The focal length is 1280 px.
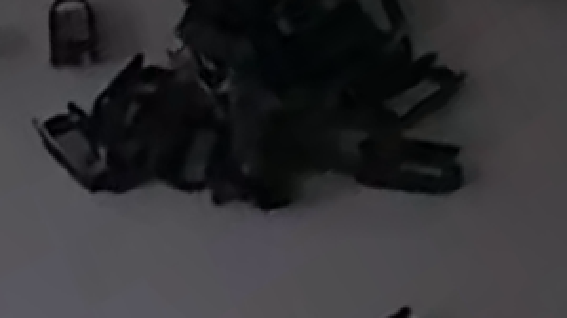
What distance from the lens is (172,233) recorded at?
54.2 centimetres

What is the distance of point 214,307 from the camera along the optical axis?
517 mm

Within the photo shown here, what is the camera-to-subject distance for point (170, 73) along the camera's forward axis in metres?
0.604

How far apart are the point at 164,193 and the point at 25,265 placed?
0.228 ft

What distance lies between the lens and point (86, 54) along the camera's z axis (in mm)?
615

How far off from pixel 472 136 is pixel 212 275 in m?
0.144

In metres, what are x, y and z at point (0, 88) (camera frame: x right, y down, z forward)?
(-0.132, -0.033, 0.595)

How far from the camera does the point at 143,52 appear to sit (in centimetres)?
61.6

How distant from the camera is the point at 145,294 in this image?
51.8 cm

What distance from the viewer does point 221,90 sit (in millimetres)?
591

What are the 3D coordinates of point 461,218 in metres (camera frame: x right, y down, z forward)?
(0.079, 0.026, 0.574)

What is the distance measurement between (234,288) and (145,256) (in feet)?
0.130

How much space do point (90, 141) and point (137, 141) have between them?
0.84 inches

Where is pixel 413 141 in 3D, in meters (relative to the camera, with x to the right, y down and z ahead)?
(0.059, -0.008, 0.585)

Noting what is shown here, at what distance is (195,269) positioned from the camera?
52.9 centimetres

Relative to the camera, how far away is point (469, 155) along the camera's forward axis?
58.6 centimetres

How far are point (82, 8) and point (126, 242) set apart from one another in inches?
5.83

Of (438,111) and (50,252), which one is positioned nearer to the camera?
(50,252)

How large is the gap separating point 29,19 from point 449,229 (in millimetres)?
232
